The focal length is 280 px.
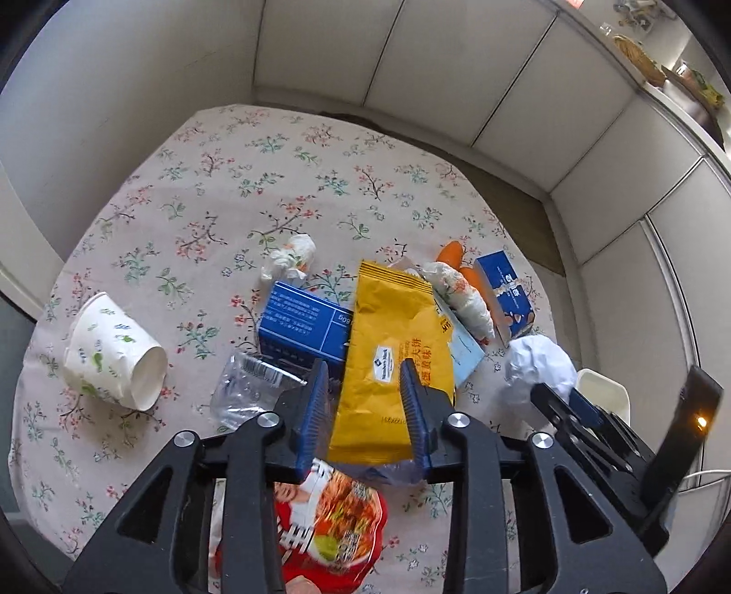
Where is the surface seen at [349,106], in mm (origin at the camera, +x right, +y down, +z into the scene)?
(-52, -652, 790)

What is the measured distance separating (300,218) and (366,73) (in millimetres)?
729

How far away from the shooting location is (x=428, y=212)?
33.3cm

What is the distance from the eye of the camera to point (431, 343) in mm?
185

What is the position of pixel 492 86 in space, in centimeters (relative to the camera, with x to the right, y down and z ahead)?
(39.3, -65.7, 61.8)

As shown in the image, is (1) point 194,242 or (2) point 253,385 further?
(1) point 194,242

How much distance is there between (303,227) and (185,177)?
0.538 feet

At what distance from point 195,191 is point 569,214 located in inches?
43.31

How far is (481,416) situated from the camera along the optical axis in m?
0.242

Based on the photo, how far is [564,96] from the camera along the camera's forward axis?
0.550m

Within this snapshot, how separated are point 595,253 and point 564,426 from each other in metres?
0.829

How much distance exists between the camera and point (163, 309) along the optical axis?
0.661 ft

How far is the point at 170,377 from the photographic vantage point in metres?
0.182

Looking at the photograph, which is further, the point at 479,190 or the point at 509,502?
the point at 479,190

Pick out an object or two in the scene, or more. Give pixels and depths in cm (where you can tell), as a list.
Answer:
- blue box [306,322]: 18.0 cm
- yellow snack bag [393,347]: 17.8 cm
- red noodle packet [333,524]: 10.8 cm
- crushed clear bottle [246,388]
- paper cup [114,351]
- tissue wad [290,258]: 23.0 cm

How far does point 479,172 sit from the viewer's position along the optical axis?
0.918 metres

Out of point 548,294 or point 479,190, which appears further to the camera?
point 479,190

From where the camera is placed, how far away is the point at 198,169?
26.8 centimetres
